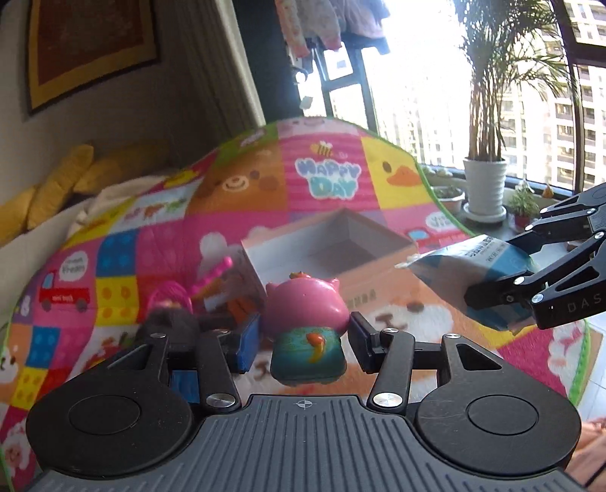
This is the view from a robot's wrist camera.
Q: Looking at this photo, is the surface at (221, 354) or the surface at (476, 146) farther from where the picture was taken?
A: surface at (476, 146)
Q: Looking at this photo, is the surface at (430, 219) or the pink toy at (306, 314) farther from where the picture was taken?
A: surface at (430, 219)
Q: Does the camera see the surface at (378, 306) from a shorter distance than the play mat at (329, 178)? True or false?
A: True
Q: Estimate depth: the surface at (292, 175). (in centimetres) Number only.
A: 54.7
